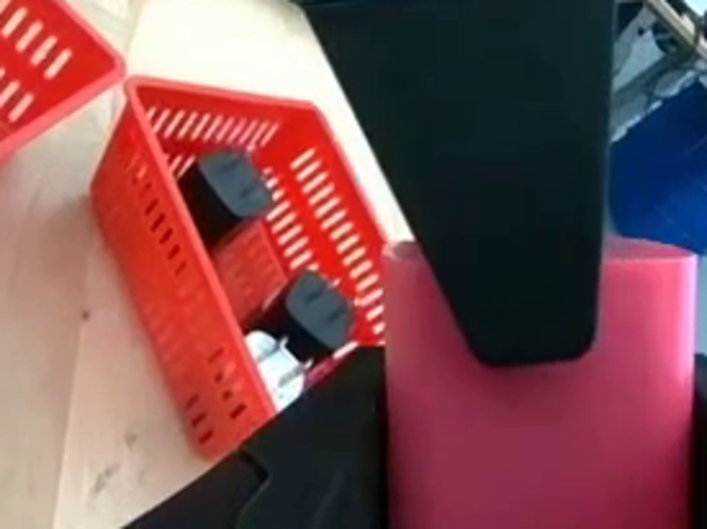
The depth of the surface at [191, 460] is 32.1 centimeters.
The estimated distance from the surface at [255, 509] to the surface at [646, 83] is 308.7 centimeters.
From where the picture was taken, the surface at [428, 150] is about 7.7 centimeters away.
From the viewpoint of this photo, the surface at [255, 509] is 6.5 centimeters away.
The camera's distance to the surface at [623, 145] comes out to 328.5 centimeters.
The surface at [646, 83] sits 288.6 centimeters from the camera.
The camera sees the surface at [548, 98] at a depth of 7.5 centimeters.
